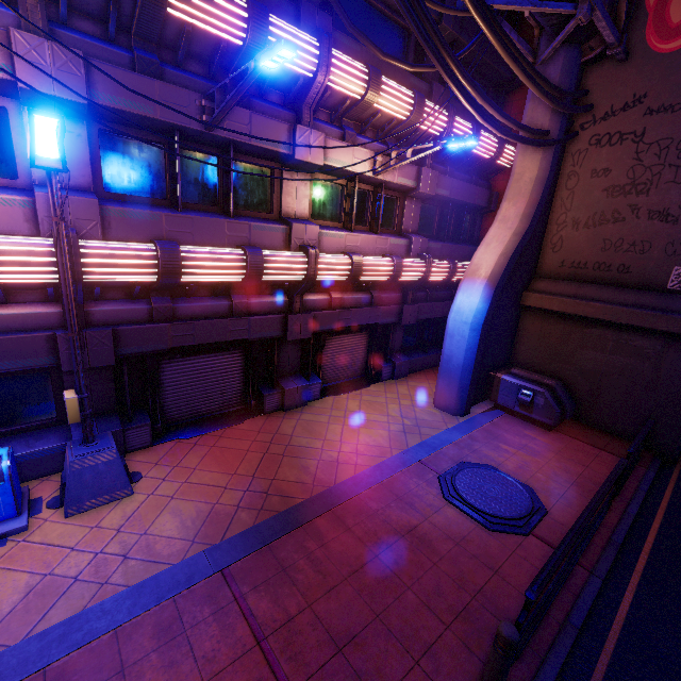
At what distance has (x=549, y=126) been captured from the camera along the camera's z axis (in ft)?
32.8

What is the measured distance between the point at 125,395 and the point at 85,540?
3.13 m

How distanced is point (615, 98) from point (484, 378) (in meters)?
9.19

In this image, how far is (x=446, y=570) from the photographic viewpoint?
18.6ft

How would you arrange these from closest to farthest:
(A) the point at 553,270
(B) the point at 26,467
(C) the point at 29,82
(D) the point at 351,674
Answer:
(D) the point at 351,674 < (C) the point at 29,82 < (B) the point at 26,467 < (A) the point at 553,270

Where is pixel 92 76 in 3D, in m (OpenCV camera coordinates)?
(-4.24, -4.52, 5.82)

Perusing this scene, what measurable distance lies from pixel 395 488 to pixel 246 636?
3.91m

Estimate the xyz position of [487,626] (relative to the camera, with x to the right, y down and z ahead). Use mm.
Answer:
(2107, 4084, 4867)

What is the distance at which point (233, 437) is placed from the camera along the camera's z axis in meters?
8.80

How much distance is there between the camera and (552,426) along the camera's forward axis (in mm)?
10383

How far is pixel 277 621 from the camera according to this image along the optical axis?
4688 mm

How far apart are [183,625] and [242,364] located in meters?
6.13

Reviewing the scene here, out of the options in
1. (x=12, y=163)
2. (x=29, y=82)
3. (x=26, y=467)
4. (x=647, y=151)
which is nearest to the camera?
(x=29, y=82)

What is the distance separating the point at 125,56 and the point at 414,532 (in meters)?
10.3

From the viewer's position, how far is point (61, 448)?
275 inches

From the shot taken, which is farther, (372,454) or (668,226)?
(668,226)

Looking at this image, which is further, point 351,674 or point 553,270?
point 553,270

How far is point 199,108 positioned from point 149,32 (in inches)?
51.6

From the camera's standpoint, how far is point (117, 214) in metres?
6.55

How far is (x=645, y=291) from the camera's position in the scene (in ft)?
32.9

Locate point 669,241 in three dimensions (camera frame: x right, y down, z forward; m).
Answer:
(9.22, -2.78, 9.53)

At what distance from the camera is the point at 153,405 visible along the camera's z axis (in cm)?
834

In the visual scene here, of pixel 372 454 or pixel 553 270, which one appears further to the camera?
pixel 553 270
